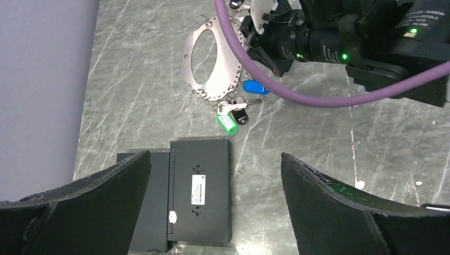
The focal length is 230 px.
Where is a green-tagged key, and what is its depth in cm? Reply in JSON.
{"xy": [227, 122], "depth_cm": 39.9}
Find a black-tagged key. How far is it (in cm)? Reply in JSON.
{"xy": [239, 114], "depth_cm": 40.0}
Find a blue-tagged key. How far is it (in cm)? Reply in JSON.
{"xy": [252, 87], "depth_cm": 40.0}
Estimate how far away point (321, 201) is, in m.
0.09
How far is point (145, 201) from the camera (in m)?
0.38
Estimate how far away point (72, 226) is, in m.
0.07
